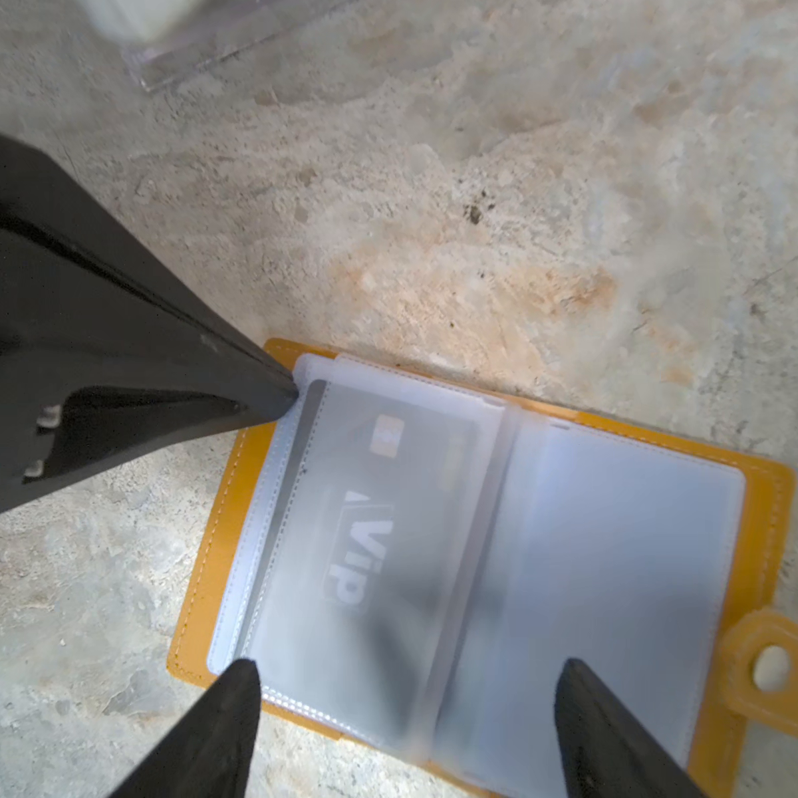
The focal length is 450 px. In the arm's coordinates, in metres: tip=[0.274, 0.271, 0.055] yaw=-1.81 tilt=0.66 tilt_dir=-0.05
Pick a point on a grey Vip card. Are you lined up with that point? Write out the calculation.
Grey Vip card: pixel (362, 552)
Where the gripper would land if lowered vertically: (411, 644)
Error right in the picture ≈ -0.014 m
Error up in the picture ≈ 0.023 m
Picture right, in the arm's axes = (cos(yaw), sin(yaw)) = (cos(-1.81), sin(-1.81)) = (-0.237, -0.972)
Picture up, in the arm's axes = (-sin(yaw), cos(yaw)) = (0.972, -0.237)
Move = error right × picture right + error up × picture up = -0.014 × (-0.237, -0.972) + 0.023 × (0.972, -0.237) = (0.026, 0.008) m
New position = tip + move = (0.274, 0.271) + (0.026, 0.008) = (0.300, 0.279) m
Length of the move = √(0.026² + 0.008²) = 0.027 m
Lined up (within 0.02 m)? 0.027 ≥ 0.02, so no
